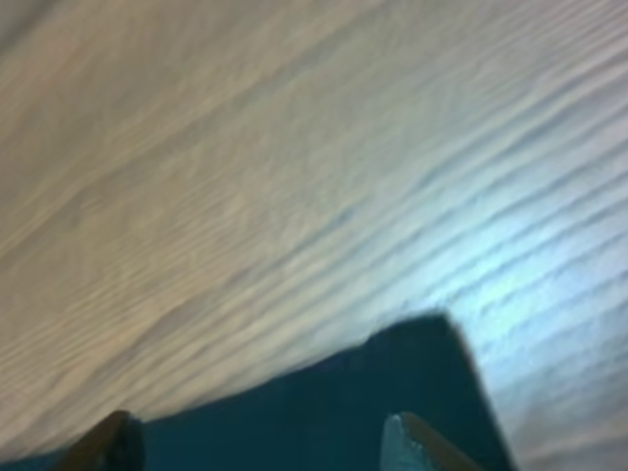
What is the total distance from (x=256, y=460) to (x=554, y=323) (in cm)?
14.0

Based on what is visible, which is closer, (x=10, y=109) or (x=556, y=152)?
(x=556, y=152)

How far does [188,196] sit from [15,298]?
0.485ft

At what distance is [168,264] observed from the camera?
0.286 meters

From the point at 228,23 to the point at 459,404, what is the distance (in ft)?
0.759

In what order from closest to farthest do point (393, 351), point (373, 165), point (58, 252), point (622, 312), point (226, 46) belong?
point (622, 312)
point (393, 351)
point (373, 165)
point (226, 46)
point (58, 252)

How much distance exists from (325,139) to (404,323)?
9.6 centimetres

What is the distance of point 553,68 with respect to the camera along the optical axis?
0.744 ft

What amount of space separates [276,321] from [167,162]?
0.380ft

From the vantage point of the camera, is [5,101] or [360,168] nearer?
[360,168]

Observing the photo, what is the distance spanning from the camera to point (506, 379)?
21.1 centimetres

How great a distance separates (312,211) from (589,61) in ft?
0.420

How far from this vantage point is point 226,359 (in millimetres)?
261

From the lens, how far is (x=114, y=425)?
0.081 metres

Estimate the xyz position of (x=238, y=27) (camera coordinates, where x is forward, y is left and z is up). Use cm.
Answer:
(29.8, 4.3, 11.7)

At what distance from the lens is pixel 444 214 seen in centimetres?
23.3

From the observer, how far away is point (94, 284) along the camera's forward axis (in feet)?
1.004

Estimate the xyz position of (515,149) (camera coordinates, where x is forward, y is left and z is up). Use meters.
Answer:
(0.226, -0.081, 0.035)

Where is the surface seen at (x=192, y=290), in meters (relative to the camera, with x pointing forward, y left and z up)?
(0.277, 0.065, -0.029)

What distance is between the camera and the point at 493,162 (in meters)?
0.229

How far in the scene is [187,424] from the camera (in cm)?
26.2

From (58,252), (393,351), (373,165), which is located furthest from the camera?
(58,252)
